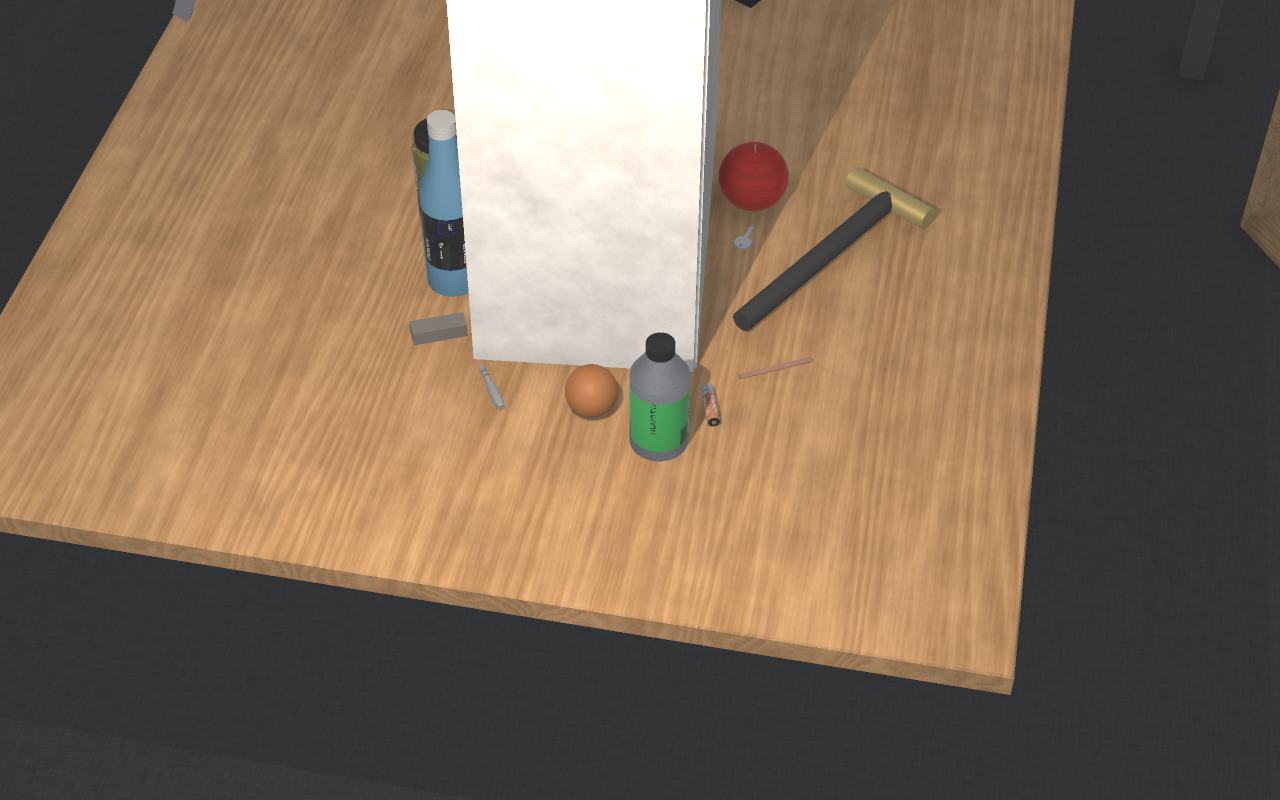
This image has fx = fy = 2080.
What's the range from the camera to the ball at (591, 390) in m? 2.17 meters or so.
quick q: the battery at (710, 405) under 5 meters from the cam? Yes.
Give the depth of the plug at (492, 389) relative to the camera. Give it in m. The camera is 2.23 meters from the plug at (492, 389).
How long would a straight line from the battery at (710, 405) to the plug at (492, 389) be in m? They're about 0.23 meters apart.
